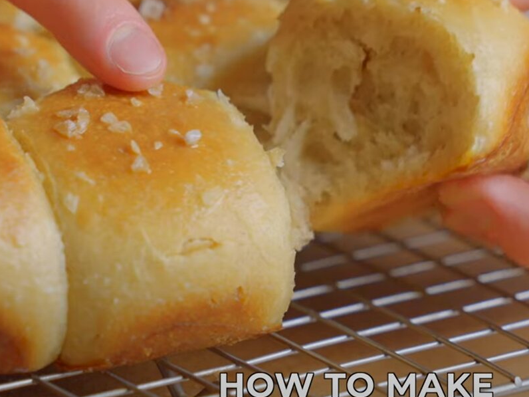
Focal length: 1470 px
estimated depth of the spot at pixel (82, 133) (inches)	13
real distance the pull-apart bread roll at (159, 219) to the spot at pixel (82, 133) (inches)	1
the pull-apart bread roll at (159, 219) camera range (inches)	12
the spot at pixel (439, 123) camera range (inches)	14
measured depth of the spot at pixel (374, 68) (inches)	14
